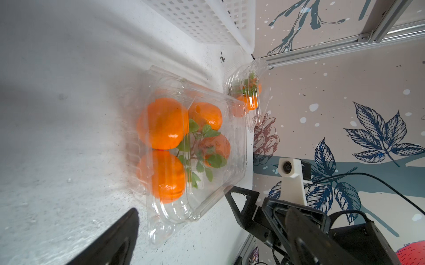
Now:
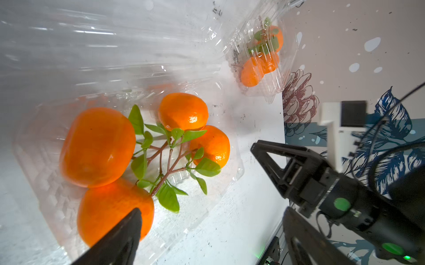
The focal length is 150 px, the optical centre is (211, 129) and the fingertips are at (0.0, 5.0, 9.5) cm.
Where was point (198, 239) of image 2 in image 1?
[187, 238]
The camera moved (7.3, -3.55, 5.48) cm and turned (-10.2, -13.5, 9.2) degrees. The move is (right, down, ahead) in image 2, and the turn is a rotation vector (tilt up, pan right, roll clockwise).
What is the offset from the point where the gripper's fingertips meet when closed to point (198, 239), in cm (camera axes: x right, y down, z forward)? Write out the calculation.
In image 1: (187, 238)
Lens distortion: small
With the camera's turn undone = (187, 238) rotated by (10.2, 13.5, -9.2) degrees = (237, 201)
Disparity in x = 237 - 198 = 39 px
Pixels from centre = 237 - 211 = 26 px
Depth = (focal length · move right - pixels from centre · move ahead) / disparity = (150 · 7.3 - 26 · 5.48) / 39 = (1095 - 142.48) / 39 = 952.52 / 39 = 24.4 cm
Right of the camera ≈ -2.1 cm
Down from the camera ≈ 17.0 cm
From the fingertips = (right, down, depth) - fingertips = (-2.1, 17.0, 24.4) - (0.0, 5.0, 9.5) = (-2.1, 12.0, 14.9) cm
Would closing now pinch that exact spot? no
